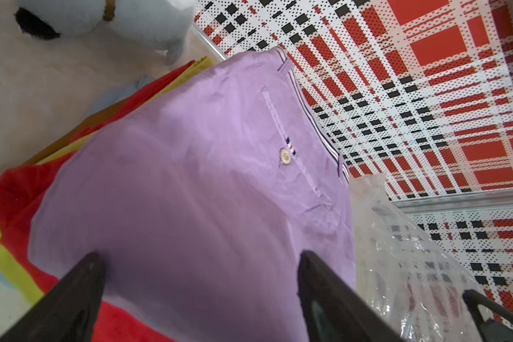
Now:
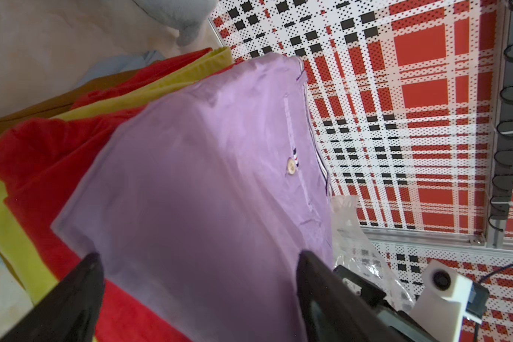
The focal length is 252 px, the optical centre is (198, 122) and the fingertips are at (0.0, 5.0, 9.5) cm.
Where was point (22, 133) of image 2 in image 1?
[1, 182]
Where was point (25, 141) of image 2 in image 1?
[4, 190]
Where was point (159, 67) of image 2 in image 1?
[147, 90]
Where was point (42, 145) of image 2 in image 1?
[19, 189]
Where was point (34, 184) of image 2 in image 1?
[15, 225]
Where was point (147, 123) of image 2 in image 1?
[85, 156]
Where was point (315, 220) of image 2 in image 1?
[325, 204]
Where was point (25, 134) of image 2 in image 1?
[3, 183]
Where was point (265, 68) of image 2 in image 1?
[227, 71]
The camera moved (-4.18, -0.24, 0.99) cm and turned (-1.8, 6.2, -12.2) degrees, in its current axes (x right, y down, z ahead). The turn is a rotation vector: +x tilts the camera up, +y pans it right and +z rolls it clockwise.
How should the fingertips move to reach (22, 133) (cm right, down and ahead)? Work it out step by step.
In image 1: (1, 182)
Lens distortion: small
With the camera's turn undone = (1, 182) rotated by (1.8, -6.2, 12.2) degrees = (-55, 129)
Shift in x = -55 - 22 = -77 px
Pixels from centre = -55 - 198 = -253 px
Depth = (focal length × move right - pixels from centre × move ahead) / shift = (252 × (-4.18) - (-253) × 0.99) / (-77) = (-1053.36 - (-250.47)) / (-77) = -802.89 / (-77) = 10.4 cm
Right of the camera = (x - centre x) × depth / focal length = (22 - 198) × 10.4 / 252 = -7.3 cm
Down from the camera = (y - centre y) × depth / focal length = (133 - 122) × 10.4 / 252 = 0.5 cm
From the fingertips = (right, down, depth) - fingertips = (-7.3, 0.5, 10.4) - (0.0, 5.0, 9.5) = (-7.3, -4.5, 0.9) cm
Is that point where the fingertips would close? no
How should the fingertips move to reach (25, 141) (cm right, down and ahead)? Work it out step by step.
In image 1: (4, 190)
Lens distortion: small
With the camera's turn undone = (4, 190) rotated by (1.8, -6.2, 12.2) degrees = (-53, 139)
Shift in x = -53 - 25 = -78 px
Pixels from centre = -53 - 198 = -251 px
Depth = (focal length × move right - pixels from centre × move ahead) / shift = (252 × (-4.18) - (-251) × 0.99) / (-78) = (-1053.36 - (-248.49)) / (-78) = -804.87 / (-78) = 10.3 cm
Right of the camera = (x - centre x) × depth / focal length = (25 - 198) × 10.3 / 252 = -7.1 cm
Down from the camera = (y - centre y) × depth / focal length = (141 - 122) × 10.3 / 252 = 0.8 cm
From the fingertips = (right, down, depth) - fingertips = (-7.1, 0.8, 10.3) - (0.0, 5.0, 9.5) = (-7.1, -4.2, 0.8) cm
Is that point where the fingertips would close? no
